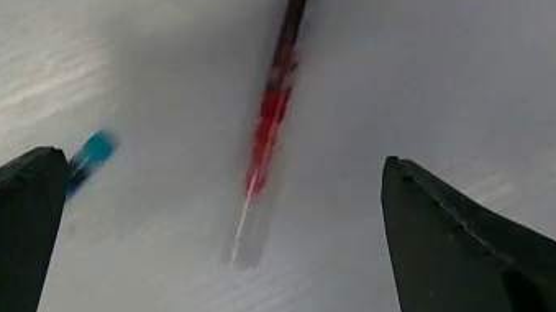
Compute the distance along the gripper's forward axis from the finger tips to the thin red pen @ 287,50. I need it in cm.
7.7 cm
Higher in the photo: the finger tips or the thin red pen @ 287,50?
the thin red pen @ 287,50
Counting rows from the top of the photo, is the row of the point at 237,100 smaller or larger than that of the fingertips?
smaller
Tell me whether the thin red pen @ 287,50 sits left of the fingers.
no
